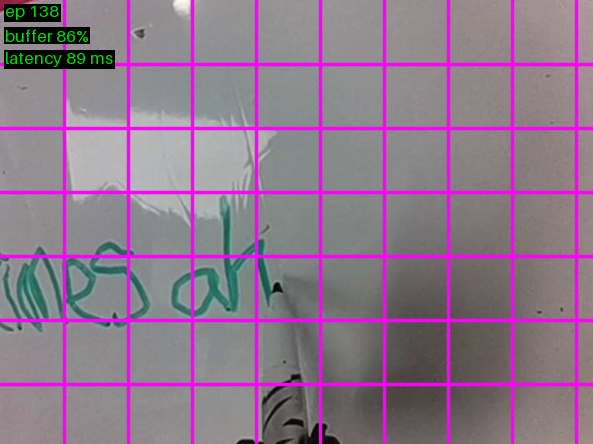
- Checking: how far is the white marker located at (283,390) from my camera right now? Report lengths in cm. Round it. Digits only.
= 10
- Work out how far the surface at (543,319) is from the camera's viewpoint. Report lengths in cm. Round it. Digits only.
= 14
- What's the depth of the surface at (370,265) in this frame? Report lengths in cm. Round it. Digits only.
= 14
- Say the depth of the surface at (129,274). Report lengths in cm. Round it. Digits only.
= 14
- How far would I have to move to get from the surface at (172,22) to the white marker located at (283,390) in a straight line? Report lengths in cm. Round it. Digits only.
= 10
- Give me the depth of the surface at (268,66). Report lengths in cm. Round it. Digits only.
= 13
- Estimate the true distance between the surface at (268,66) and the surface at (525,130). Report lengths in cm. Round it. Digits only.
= 8
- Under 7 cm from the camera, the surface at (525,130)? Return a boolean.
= false
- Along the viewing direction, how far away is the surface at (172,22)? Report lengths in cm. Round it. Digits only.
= 12
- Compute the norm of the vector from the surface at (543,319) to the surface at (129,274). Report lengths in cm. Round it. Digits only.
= 13
